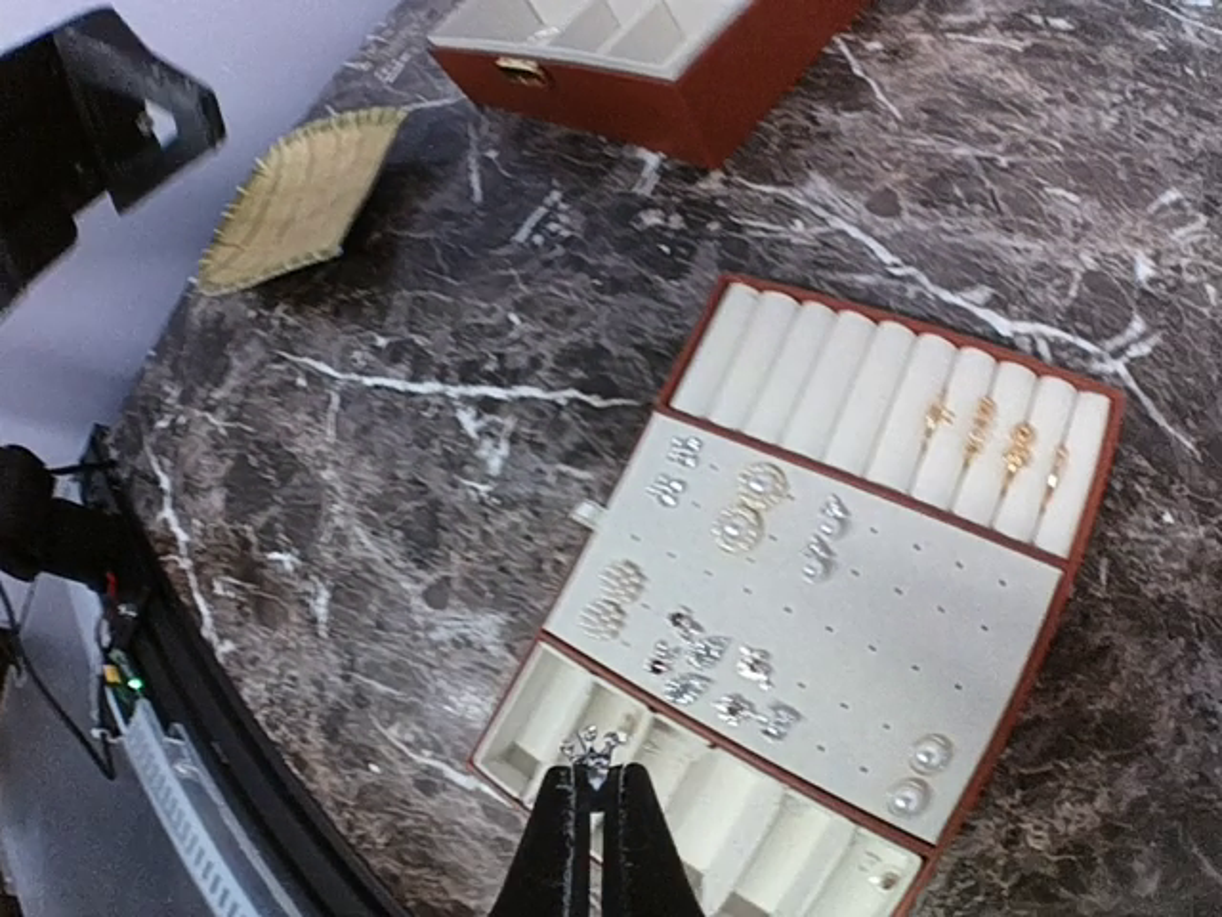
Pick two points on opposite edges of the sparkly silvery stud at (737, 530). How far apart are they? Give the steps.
Physical size ~ 1.6 cm
Edges: (713, 530), (762, 530)
Size in pixels = 762 - 713 = 49 px
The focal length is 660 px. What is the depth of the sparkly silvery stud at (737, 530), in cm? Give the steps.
Distance from the camera = focal length * physical size / size in pixels = 660 * 1.6 / 49 = 21.6 cm
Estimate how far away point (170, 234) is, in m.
0.561
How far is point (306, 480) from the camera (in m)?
0.351
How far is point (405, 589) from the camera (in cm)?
29.1
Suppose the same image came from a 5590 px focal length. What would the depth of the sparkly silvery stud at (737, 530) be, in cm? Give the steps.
Distance from the camera = focal length * physical size / size in pixels = 5590 * 1.6 / 49 = 182.5 cm
